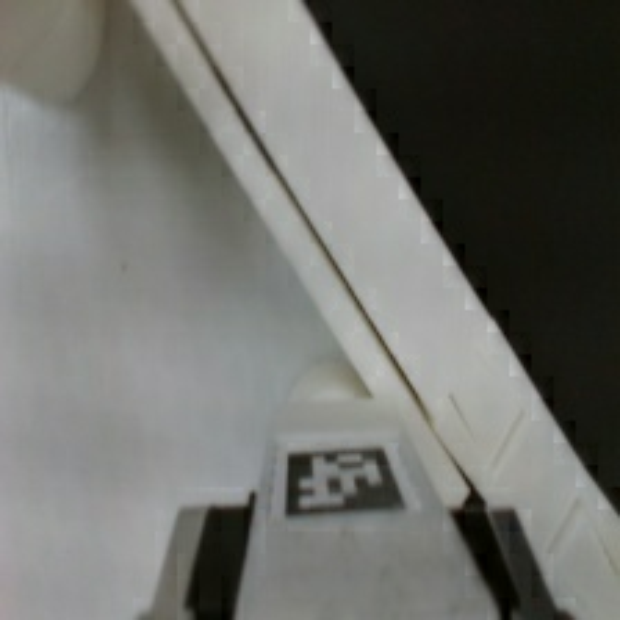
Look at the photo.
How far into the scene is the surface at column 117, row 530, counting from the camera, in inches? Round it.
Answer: 6 inches.
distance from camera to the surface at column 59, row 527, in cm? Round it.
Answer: 14 centimeters from the camera.
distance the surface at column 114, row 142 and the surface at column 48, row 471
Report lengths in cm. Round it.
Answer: Close to 6 centimeters.
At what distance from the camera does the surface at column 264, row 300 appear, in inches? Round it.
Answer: It's roughly 5 inches from the lens.
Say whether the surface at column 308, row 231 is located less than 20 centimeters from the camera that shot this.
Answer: Yes.
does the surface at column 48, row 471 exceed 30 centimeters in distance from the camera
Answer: No.
